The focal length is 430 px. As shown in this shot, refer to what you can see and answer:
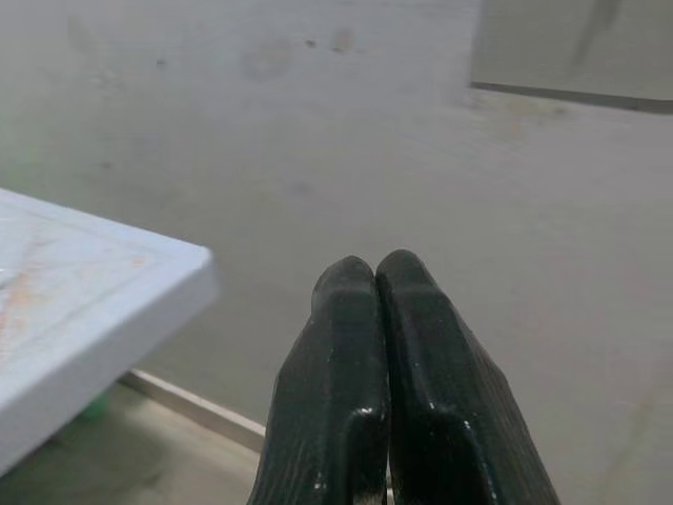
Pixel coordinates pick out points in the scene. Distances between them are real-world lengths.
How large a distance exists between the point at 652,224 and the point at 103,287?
527mm

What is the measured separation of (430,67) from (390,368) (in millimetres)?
458

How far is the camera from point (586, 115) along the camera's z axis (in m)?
0.41

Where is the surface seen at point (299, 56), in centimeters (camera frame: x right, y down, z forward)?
(-4.6, -23.9, 52.4)

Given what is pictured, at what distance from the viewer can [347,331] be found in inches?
2.59

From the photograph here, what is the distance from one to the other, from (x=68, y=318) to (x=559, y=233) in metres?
0.49

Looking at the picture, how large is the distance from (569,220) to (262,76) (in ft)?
1.37

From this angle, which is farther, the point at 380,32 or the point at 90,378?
the point at 380,32

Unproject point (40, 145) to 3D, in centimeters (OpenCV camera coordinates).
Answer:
(-60.4, -21.4, 86.8)

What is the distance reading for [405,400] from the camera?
60 millimetres

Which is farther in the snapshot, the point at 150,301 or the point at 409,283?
the point at 150,301

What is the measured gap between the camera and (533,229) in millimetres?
490

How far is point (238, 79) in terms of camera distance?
1.923 feet

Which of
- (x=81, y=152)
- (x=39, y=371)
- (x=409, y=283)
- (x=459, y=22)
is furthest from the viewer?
(x=81, y=152)

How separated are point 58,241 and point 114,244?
0.195 feet

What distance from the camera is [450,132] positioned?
481 mm

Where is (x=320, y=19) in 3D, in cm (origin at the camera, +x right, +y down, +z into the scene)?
(-1.8, -26.7, 49.2)

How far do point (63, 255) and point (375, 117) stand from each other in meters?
0.36

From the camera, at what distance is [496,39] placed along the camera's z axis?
41.6cm

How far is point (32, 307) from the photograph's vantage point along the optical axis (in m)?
0.33

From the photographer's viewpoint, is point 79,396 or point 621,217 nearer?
point 79,396

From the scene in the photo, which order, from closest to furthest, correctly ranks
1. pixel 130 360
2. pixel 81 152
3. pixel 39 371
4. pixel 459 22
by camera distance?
1. pixel 39 371
2. pixel 130 360
3. pixel 459 22
4. pixel 81 152

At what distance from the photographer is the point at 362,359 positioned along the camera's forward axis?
61 millimetres
